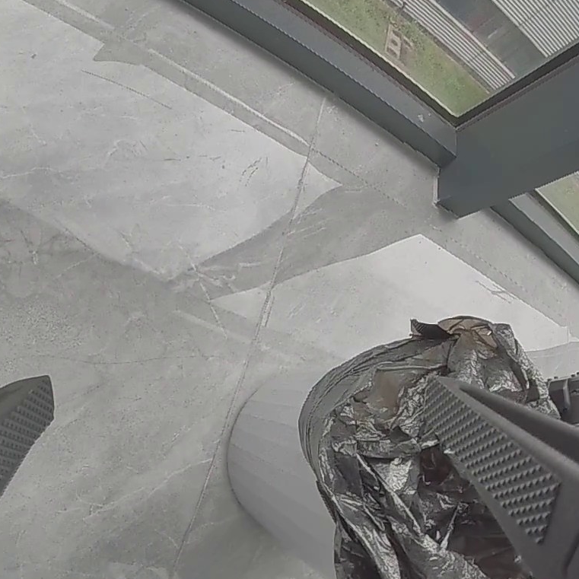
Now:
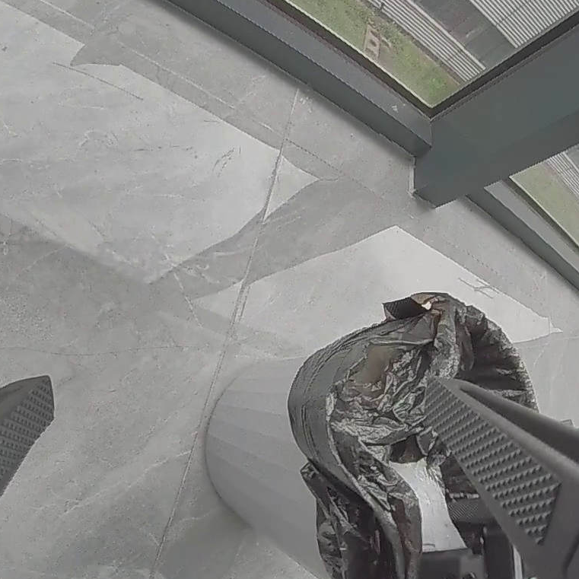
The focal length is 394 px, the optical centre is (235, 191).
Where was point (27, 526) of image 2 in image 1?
[52, 529]
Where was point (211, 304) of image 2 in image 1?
[236, 314]
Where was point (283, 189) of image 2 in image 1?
[309, 199]
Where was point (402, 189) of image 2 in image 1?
[426, 199]
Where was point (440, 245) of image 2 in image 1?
[463, 254]
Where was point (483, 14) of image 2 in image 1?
[506, 14]
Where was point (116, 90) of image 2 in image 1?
[144, 99]
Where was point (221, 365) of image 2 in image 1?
[245, 375]
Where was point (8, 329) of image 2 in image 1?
[37, 337]
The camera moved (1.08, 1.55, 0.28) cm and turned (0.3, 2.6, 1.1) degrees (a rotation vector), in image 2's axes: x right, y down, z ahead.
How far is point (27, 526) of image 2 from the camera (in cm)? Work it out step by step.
Match in image 1: (52, 529)
Lens distortion: too large to triangulate
Depth by eye: about 25.8 cm
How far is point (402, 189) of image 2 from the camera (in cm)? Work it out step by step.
Match in image 1: (426, 199)
Lens distortion: too large to triangulate
Depth by eye: about 64.6 cm
